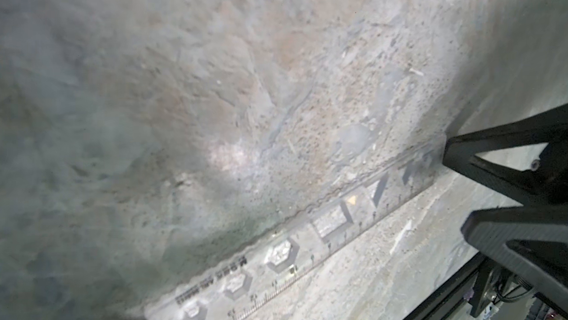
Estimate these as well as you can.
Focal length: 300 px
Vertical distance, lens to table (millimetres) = 78
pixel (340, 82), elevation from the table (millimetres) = 0
